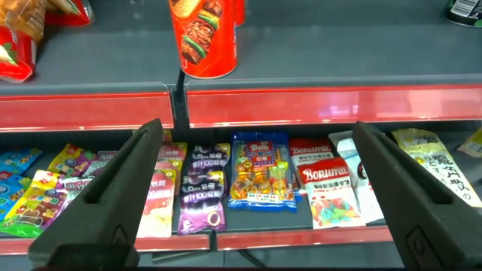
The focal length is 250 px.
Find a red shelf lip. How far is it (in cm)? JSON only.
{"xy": [420, 102], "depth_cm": 25.5}
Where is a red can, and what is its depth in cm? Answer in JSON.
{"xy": [203, 17], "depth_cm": 21.3}
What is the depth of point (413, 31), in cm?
34.3
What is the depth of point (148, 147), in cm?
11.0
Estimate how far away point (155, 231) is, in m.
0.55
